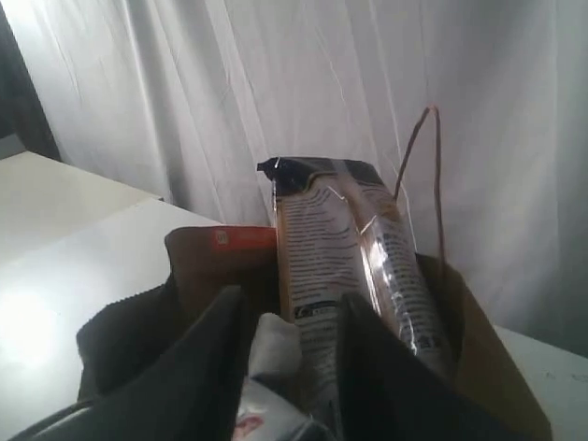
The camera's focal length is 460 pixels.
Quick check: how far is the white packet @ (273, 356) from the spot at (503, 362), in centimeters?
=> 9cm
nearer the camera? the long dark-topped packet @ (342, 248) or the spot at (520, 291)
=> The long dark-topped packet @ (342, 248)
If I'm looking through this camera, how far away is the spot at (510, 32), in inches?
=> 19in
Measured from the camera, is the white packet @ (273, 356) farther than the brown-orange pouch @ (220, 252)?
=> No
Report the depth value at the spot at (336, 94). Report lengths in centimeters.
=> 69cm
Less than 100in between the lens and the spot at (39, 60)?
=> Yes
